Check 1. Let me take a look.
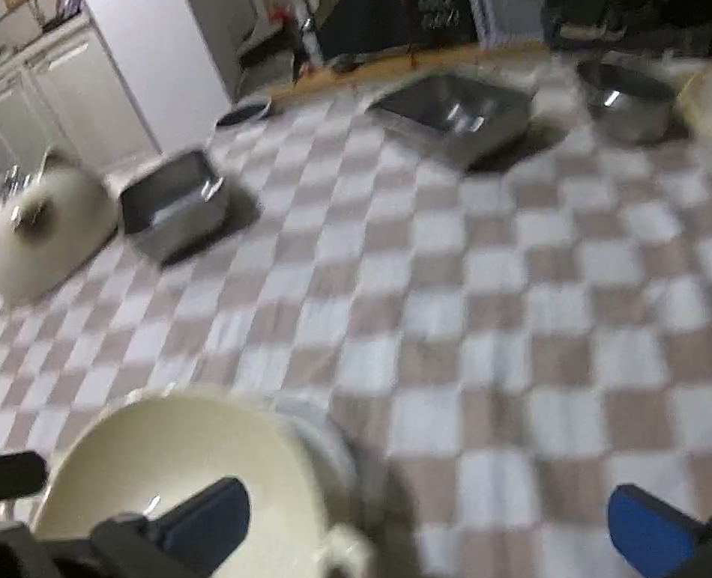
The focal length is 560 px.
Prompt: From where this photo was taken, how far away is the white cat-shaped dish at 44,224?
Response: About 20.5 inches.

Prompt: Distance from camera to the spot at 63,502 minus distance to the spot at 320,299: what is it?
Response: About -5.3 inches.

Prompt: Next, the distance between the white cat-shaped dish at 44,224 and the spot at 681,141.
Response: About 24.1 inches.

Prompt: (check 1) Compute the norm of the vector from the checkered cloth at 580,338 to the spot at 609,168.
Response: About 7.0 inches.

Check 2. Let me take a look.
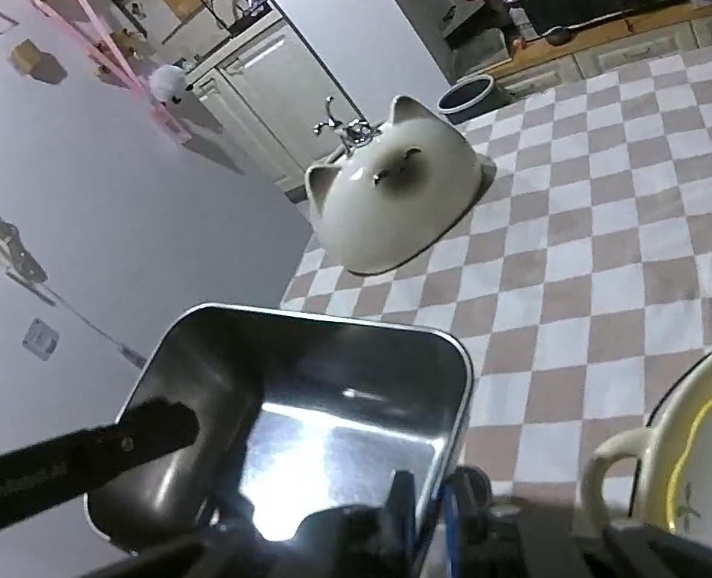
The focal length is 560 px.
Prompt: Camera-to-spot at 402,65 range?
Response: About 84.9 inches.

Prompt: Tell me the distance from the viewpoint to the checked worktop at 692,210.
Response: About 14.1 inches.

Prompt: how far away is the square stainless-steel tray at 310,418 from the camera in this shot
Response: About 8.8 inches.

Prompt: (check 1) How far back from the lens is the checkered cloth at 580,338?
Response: About 11.7 inches.

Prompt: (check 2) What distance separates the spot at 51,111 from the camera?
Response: About 35.6 inches.

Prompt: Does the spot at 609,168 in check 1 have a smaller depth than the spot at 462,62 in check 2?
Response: Yes.

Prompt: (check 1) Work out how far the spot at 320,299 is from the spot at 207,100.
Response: About 83.2 inches.

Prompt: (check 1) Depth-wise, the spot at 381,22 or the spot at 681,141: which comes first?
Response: The spot at 681,141.

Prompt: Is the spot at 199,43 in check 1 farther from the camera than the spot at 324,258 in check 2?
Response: Yes.

